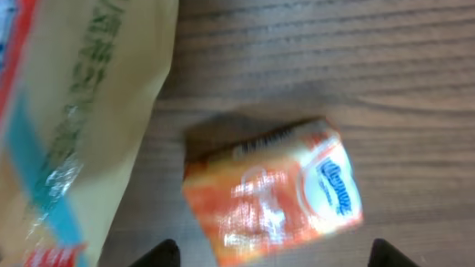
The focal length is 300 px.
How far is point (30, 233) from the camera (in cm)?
10.1
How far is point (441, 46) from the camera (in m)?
0.14
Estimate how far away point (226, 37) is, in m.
0.12
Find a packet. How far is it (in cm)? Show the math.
Location: (270, 190)
Edges: (197, 219), (350, 165)
Size in the image = √((350 − 197)² + (219 − 165)²) = 162 px
True size ≈ 7.1 cm
Depth = focal length × true size ÷ size in the image = 300 × 7.1 ÷ 162 = 13.1 cm
